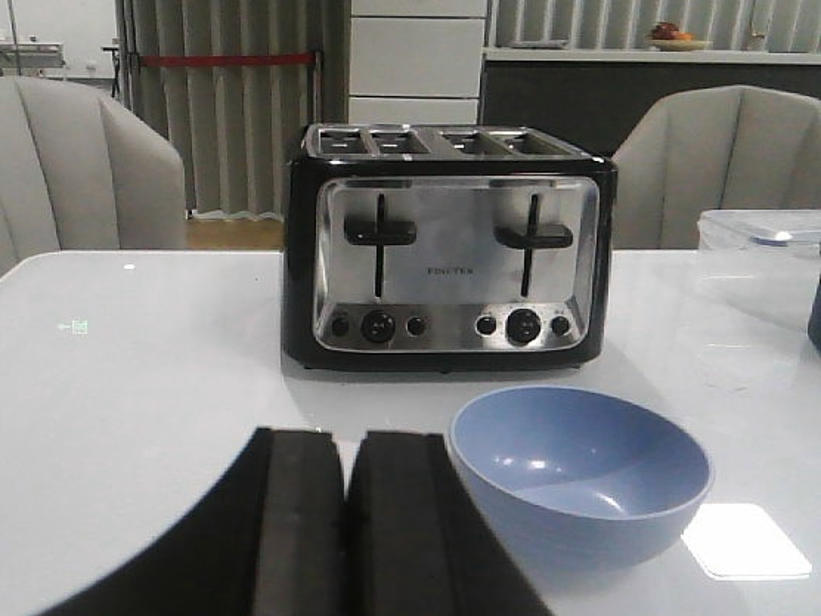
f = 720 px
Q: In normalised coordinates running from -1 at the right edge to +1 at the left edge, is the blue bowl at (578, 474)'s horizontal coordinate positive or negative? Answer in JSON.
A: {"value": "negative"}
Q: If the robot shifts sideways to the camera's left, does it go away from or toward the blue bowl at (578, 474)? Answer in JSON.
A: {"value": "away from"}
